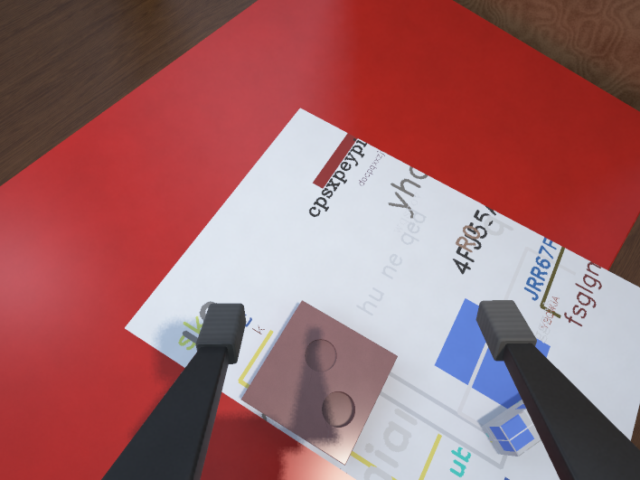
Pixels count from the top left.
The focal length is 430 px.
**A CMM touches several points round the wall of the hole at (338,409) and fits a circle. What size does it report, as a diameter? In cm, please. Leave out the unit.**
2.6

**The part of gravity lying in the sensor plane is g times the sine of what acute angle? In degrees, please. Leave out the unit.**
24

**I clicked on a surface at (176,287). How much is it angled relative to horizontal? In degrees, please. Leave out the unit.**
0

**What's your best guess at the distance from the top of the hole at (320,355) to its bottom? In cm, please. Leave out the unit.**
0.4

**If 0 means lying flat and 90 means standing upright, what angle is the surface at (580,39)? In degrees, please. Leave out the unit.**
90

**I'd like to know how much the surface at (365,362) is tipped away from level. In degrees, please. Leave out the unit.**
0

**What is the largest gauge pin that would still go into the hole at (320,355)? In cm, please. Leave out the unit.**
2.6

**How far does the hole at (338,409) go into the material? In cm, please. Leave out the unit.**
1.0

